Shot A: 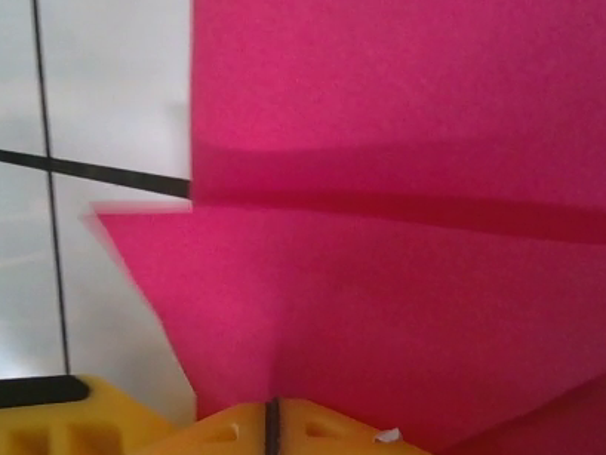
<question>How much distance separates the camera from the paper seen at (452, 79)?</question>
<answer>2.9 inches.</answer>
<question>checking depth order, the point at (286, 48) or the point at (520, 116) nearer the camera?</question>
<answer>The point at (520, 116).</answer>
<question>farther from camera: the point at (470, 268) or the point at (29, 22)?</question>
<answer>The point at (29, 22).</answer>
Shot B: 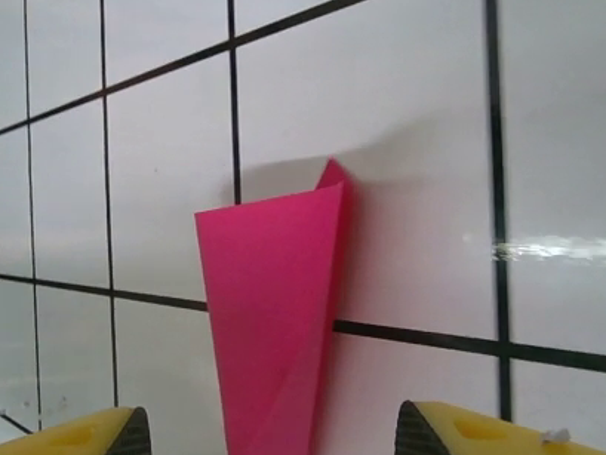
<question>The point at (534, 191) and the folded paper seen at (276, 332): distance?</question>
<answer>3.8 inches.</answer>
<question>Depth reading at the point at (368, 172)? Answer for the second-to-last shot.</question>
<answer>3.4 inches.</answer>
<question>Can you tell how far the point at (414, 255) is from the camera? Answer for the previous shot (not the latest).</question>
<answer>3.2 inches.</answer>
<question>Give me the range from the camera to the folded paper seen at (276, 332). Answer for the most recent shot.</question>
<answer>7.9 inches.</answer>
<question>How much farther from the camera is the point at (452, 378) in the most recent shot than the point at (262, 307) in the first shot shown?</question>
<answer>2.3 inches.</answer>
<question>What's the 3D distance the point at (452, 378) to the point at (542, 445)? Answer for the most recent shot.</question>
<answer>3.4 inches.</answer>
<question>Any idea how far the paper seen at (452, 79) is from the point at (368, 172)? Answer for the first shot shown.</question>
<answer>0.7 inches.</answer>
